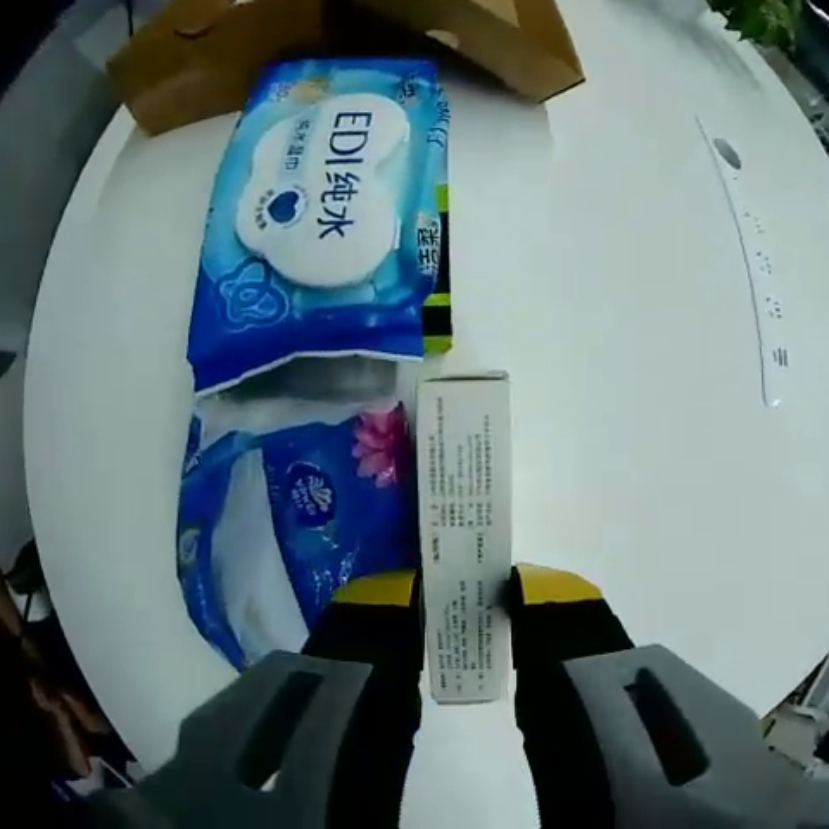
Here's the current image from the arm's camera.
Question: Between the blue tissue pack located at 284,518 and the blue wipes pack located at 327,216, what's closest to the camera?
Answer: The blue tissue pack

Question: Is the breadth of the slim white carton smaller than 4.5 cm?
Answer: Yes

